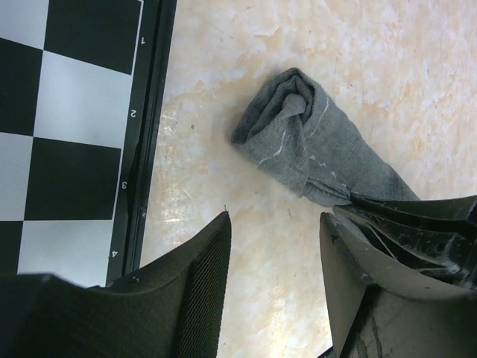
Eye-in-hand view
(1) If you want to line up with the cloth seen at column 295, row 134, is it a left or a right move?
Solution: right
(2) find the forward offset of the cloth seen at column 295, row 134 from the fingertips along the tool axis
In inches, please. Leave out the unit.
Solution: 4.0
